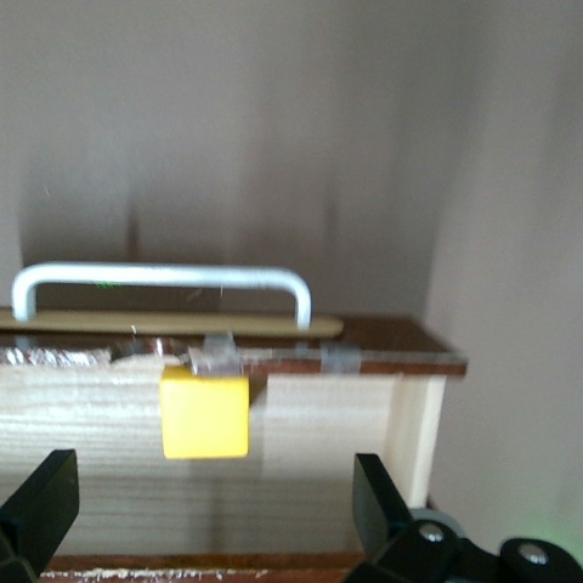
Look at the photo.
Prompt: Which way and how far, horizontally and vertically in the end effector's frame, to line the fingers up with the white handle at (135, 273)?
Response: The alignment correction needed for the white handle at (135, 273) in the gripper's frame is 5.2 centimetres left and 5.9 centimetres up.

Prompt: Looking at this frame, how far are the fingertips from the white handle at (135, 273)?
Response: The fingertips are 12.9 centimetres from the white handle at (135, 273).

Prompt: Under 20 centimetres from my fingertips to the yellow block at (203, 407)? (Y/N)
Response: Y

